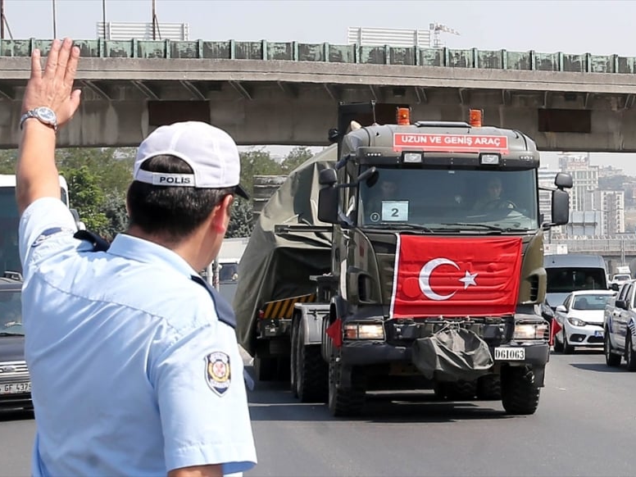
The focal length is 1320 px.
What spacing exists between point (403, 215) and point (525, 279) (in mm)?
1703

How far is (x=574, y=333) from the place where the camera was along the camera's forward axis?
3091 cm

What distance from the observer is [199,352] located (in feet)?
8.35

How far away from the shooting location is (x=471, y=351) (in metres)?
15.2

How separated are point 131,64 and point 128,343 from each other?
31951 mm

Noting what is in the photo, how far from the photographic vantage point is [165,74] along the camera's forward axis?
3401 cm

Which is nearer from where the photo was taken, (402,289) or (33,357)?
(33,357)

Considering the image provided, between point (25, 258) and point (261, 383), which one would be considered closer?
point (25, 258)

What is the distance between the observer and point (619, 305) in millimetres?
24880

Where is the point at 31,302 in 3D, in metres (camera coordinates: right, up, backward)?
(-0.62, -0.14, -2.88)

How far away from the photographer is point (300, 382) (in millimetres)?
17850

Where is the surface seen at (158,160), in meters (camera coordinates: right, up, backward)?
(-0.34, 0.17, -2.84)

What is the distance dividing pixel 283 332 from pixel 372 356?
4930 millimetres

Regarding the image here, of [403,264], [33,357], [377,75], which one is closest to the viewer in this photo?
[33,357]

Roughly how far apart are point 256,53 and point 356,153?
2027 cm

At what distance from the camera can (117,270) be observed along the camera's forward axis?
2.77 metres

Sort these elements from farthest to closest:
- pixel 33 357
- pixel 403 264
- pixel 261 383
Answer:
pixel 261 383 → pixel 403 264 → pixel 33 357

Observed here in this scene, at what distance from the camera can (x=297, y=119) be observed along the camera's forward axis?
1462 inches

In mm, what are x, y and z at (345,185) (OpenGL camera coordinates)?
(323, 623, -15551)

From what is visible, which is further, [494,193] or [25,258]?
[494,193]

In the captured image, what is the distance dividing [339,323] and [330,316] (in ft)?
4.09

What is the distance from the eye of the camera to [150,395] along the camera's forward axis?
2.60m

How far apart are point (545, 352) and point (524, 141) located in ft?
8.36
